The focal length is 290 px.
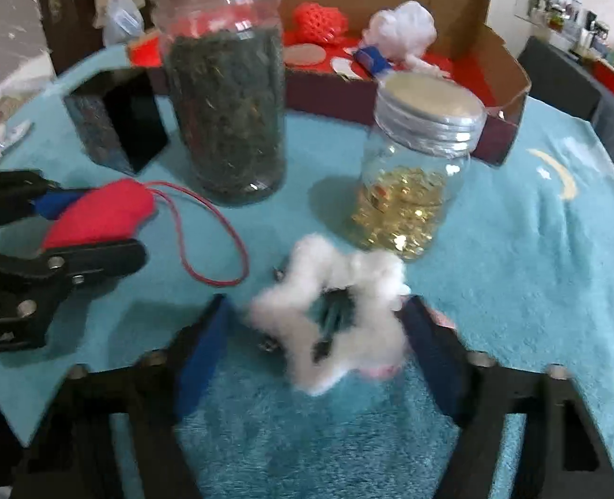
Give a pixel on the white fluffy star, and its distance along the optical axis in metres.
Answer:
(332, 300), 0.119 metres

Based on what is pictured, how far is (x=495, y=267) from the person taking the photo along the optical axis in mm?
131

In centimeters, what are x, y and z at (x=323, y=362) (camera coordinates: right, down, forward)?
(0.6, 4.1, 9.9)

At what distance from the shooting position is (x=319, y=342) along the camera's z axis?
105mm

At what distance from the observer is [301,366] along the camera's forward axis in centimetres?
9.8

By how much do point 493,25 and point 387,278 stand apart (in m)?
1.310

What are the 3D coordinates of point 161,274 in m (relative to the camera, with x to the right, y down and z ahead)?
(-0.072, 0.013, 0.131)

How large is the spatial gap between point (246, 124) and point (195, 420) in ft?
0.416

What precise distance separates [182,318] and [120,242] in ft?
0.151

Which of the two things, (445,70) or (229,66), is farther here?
(445,70)

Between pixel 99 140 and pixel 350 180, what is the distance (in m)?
0.176

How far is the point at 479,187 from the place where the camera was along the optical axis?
16.5 centimetres

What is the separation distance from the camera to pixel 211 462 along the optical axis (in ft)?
0.276

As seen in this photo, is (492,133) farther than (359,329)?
Yes

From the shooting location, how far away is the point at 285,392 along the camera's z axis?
10.2 cm

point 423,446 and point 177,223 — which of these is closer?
point 423,446

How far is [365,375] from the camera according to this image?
105 mm

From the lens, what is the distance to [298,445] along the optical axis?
0.090m
